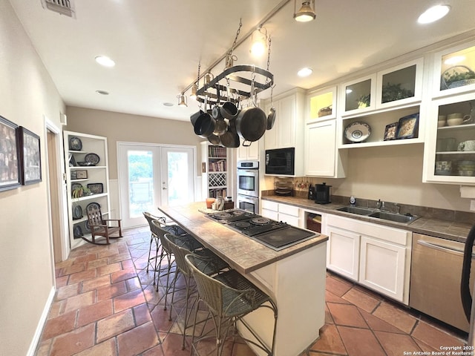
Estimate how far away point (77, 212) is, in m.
3.684
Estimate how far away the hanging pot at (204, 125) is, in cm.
184.8
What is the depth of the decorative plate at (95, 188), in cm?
396.1
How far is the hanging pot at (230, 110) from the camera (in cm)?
169.1
